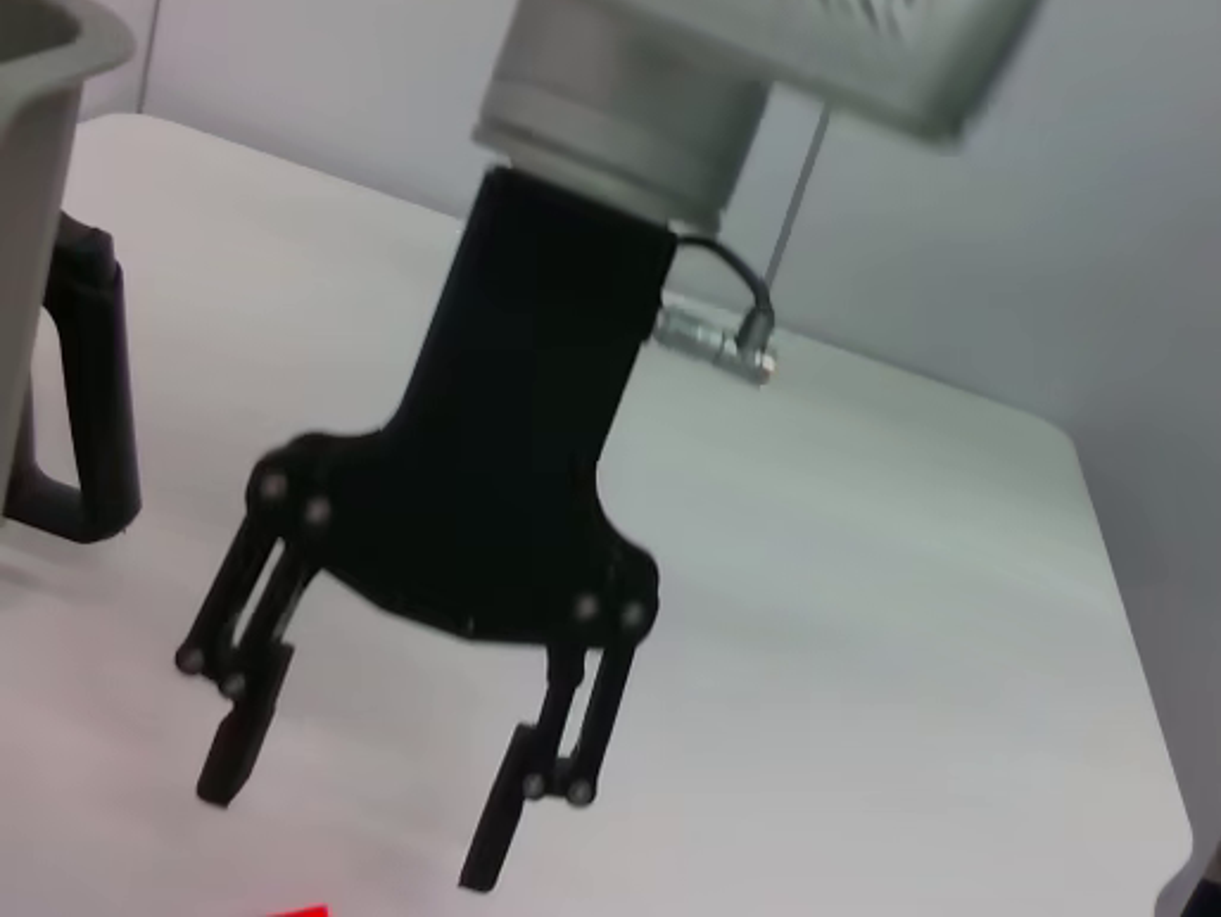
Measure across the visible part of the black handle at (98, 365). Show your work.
Real size ≈ 8.2 cm
Edge pixels: (66, 538), (117, 265)
Size in the image = √((117 - 66)² + (538 - 265)²) = 278 px
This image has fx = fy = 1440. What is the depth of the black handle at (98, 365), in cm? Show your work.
Distance from the camera = focal length × real size / size in the image = 1440 × 8.2 / 278 = 42.5 cm
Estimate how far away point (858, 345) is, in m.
0.852
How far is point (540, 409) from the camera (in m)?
0.290
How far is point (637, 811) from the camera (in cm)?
41.8
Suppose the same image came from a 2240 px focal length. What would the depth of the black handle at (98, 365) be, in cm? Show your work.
Distance from the camera = focal length × real size / size in the image = 2240 × 8.2 / 278 = 66.1 cm
